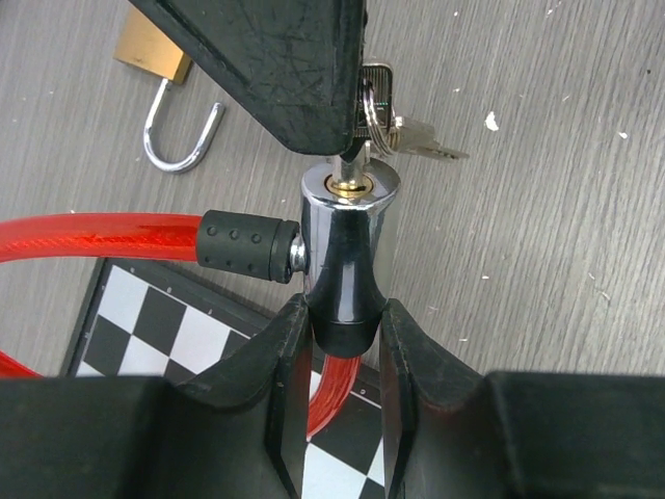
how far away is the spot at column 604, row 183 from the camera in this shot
Roughly 0.212 m.
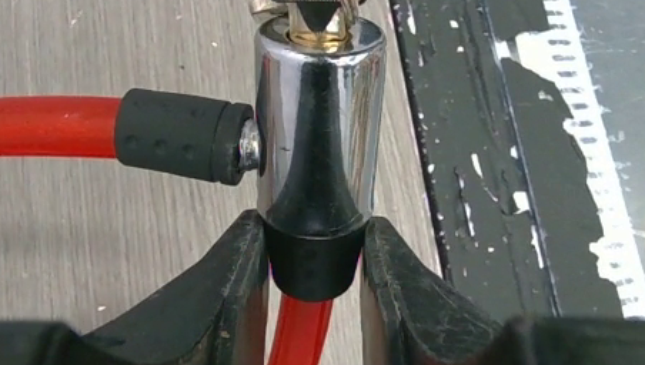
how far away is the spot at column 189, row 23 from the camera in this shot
Roughly 0.326 m.
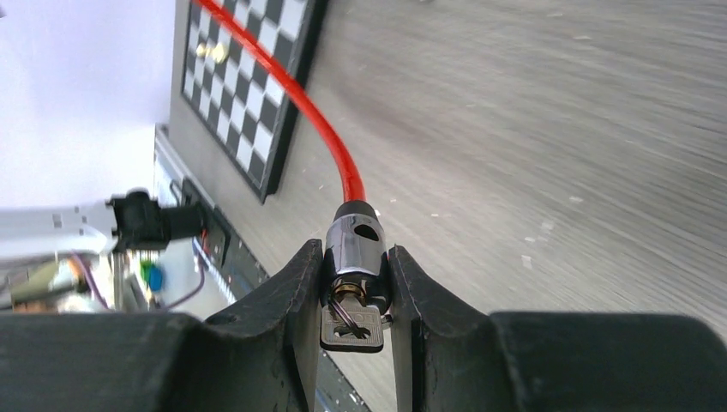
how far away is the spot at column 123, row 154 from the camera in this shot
Roughly 0.809 m.
